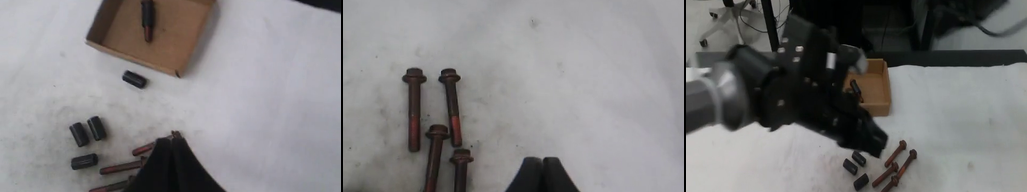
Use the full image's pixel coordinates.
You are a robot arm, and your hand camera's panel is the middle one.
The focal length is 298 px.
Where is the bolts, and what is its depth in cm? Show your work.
Position in the image: (414, 111)
Edges: (414, 68), (414, 152)
Apparent size = 152 − 68 = 84 px
True size ≈ 7.6 cm
Distance = focal length × true size / apparent size = 298 × 7.6 / 84 = 27.0 cm
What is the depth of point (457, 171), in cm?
25.2
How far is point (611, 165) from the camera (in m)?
0.331
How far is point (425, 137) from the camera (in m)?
0.260
